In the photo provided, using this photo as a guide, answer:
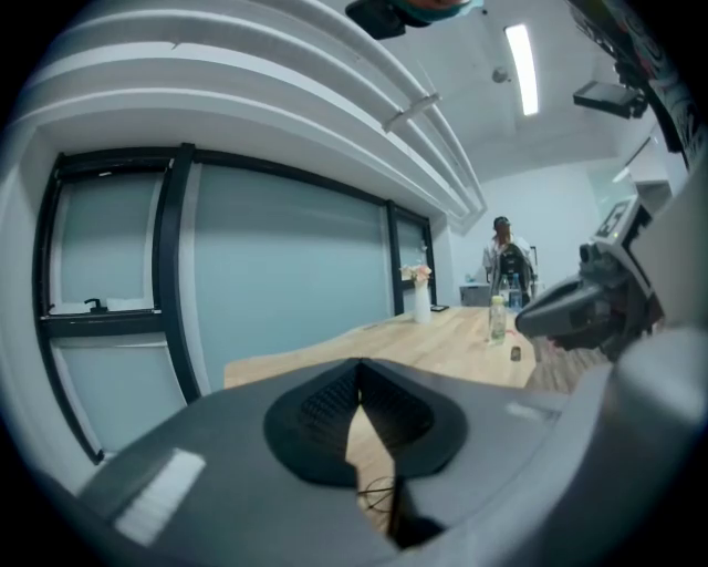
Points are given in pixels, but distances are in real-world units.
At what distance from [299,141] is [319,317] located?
1.111m

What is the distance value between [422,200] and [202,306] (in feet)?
7.009

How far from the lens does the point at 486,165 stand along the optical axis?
237.8 centimetres

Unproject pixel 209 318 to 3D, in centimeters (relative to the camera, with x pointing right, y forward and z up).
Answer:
(-77.0, 70.4, -21.2)

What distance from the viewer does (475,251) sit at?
277.2cm

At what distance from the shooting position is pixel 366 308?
1.488 m

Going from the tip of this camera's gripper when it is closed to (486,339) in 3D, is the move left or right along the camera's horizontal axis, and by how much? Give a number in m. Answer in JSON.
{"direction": "right", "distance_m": 0.521}

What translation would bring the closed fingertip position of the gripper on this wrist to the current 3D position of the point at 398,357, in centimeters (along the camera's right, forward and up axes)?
(14.7, 44.5, -22.9)

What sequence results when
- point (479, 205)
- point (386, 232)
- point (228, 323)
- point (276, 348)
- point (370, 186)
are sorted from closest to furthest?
1. point (228, 323)
2. point (276, 348)
3. point (370, 186)
4. point (386, 232)
5. point (479, 205)

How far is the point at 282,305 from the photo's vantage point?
0.990 meters

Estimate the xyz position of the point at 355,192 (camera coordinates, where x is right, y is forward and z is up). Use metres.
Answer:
(0.001, 1.392, 0.769)

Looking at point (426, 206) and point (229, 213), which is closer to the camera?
point (229, 213)

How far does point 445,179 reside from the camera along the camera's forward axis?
1659 mm

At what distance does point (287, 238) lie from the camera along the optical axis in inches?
41.02

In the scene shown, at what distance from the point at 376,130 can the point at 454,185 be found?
4.713 feet

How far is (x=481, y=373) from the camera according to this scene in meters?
0.360

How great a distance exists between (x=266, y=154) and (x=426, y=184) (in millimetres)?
1662

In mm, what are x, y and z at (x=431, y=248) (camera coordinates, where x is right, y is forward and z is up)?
(1175, 2415, 457)

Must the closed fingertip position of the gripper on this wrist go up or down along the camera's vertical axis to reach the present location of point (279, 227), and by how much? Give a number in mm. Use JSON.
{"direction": "up", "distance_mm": 384}

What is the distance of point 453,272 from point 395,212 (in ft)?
4.181

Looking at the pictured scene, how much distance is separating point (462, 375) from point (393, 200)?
174.1 cm

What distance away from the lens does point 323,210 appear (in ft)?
4.099

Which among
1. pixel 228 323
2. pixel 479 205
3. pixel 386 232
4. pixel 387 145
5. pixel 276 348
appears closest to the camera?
pixel 228 323

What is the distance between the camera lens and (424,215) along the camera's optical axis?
7.342 ft

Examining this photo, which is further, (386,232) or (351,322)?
(386,232)

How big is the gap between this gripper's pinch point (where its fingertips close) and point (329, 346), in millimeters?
678
